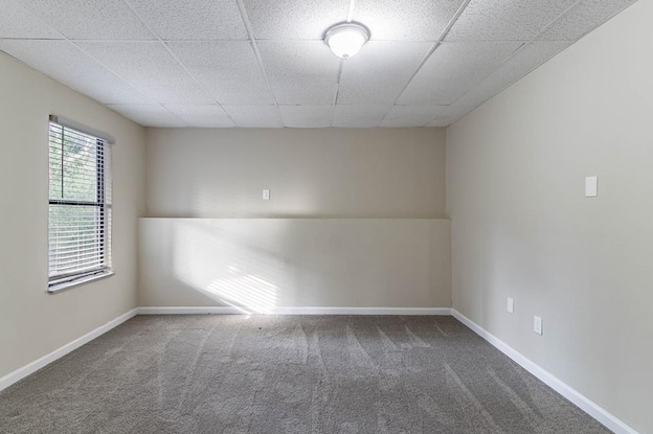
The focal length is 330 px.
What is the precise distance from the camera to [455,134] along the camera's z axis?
3.88 m

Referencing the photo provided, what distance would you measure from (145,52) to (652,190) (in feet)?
10.2

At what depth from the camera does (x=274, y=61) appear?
2.36 meters

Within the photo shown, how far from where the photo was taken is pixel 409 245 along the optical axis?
4.01 metres

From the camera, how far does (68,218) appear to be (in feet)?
9.56

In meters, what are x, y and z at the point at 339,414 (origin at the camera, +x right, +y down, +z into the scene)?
(0.08, 1.22, 2.00)

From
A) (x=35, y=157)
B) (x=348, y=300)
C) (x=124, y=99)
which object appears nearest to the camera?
(x=35, y=157)

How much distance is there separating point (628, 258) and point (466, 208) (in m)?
1.87

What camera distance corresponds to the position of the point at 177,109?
11.2ft

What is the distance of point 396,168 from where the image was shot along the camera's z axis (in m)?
4.17

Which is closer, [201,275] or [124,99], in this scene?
[124,99]

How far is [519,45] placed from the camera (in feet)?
7.02

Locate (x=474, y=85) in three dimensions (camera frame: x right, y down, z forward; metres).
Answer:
(1.26, -1.12, 2.78)

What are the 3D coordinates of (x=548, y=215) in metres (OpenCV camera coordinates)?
(1.61, -0.01, 2.36)

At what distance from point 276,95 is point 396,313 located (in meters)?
2.82

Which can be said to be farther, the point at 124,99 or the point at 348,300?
the point at 348,300

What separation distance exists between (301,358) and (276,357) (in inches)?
8.6

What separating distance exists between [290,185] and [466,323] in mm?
2618

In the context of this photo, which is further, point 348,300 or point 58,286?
point 348,300

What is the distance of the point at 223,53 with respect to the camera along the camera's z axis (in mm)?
2254

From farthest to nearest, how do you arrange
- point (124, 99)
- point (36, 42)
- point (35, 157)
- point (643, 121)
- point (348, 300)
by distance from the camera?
point (348, 300) → point (124, 99) → point (35, 157) → point (36, 42) → point (643, 121)

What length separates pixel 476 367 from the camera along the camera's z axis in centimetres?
261

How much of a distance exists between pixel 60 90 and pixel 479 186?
3917 millimetres
